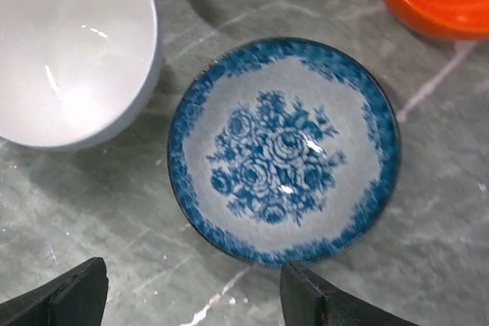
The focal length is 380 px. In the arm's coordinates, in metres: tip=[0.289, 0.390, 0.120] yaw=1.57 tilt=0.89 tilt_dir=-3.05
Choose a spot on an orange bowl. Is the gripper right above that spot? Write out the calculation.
Orange bowl: pixel (487, 8)
Spot straight below the gripper: (211, 252)
Error right in the image: about 0.154 m
Error up in the image: about 0.140 m
Image right, in the arm's axes = (cos(yaw), sin(yaw)) = (cos(1.57), sin(1.57)) = (0.001, 1.000)
Image up, in the arm's axes = (-sin(yaw), cos(yaw)) = (-1.000, 0.001)
Move = error right * image right + error up * image up = 0.154 * (0.001, 1.000) + 0.140 * (-1.000, 0.001) = (-0.140, 0.154) m
Target = tip + move = (0.289, 0.390) + (-0.140, 0.154) = (0.149, 0.544) m
Length of the move = sqrt((-0.140)^2 + 0.154^2) = 0.208 m
Lined up (within 0.02 m)? 0.208 >= 0.02, so no
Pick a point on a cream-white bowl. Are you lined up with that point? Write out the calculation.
Cream-white bowl: pixel (55, 67)
Spot straight below the gripper: (211, 252)
Error right in the image: about -0.109 m
Error up in the image: about 0.118 m
Image right, in the arm's axes = (cos(yaw), sin(yaw)) = (cos(1.57), sin(1.57)) = (0.001, 1.000)
Image up, in the arm's axes = (-sin(yaw), cos(yaw)) = (-1.000, 0.001)
Move = error right * image right + error up * image up = -0.109 * (0.001, 1.000) + 0.118 * (-1.000, 0.001) = (-0.118, -0.109) m
Target = tip + move = (0.289, 0.390) + (-0.118, -0.109) = (0.171, 0.281) m
Length of the move = sqrt((-0.118)^2 + (-0.109)^2) = 0.161 m
Lined up (within 0.02 m)? 0.161 >= 0.02, so no
